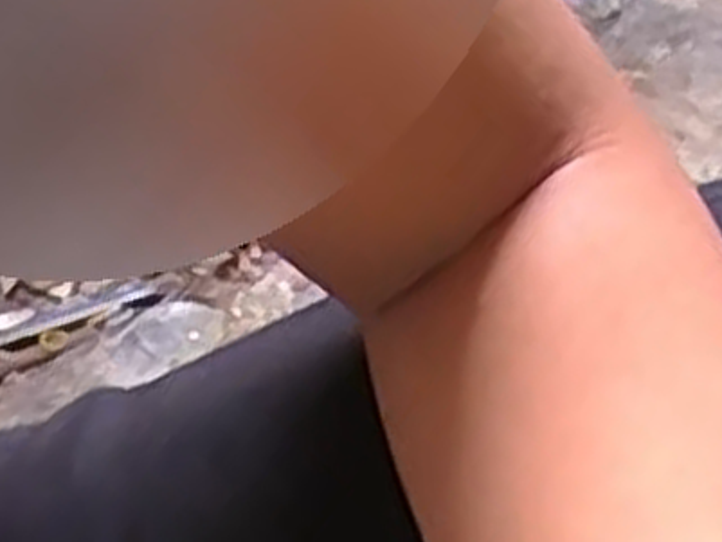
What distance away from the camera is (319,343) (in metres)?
0.413

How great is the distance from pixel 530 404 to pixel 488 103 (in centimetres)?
6.9

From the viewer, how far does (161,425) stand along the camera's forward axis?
426mm

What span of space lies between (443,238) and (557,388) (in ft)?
0.191

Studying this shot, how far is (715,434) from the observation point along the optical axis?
0.951 feet

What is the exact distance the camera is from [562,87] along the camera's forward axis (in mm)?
313

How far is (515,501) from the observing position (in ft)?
0.969

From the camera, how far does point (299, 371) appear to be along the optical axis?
1.346ft

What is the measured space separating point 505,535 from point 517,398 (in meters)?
0.029

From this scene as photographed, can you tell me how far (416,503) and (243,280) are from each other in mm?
744

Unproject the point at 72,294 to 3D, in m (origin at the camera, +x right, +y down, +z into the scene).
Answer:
(-0.215, 0.016, 1.091)

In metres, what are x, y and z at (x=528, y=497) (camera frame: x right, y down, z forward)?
(0.035, 0.048, 0.292)

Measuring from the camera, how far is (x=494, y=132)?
1.034 feet

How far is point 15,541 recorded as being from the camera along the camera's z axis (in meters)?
0.427

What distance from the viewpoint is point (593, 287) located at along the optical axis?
0.301 metres

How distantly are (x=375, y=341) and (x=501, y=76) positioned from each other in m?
0.082

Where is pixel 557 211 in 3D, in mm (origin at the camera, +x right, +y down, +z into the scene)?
(44, -13, 311)
